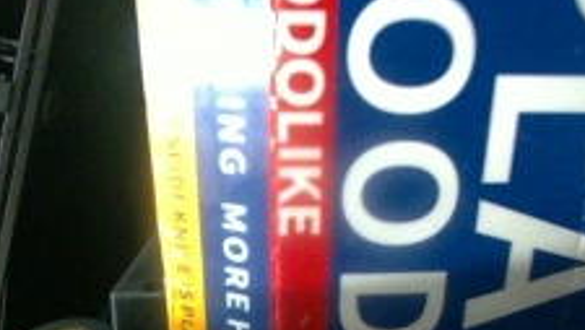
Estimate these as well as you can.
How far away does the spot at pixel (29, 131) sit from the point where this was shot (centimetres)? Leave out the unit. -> 80.3
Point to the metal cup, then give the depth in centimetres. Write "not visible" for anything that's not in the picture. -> not visible
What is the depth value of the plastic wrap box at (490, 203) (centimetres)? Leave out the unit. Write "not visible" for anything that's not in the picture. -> 5.9
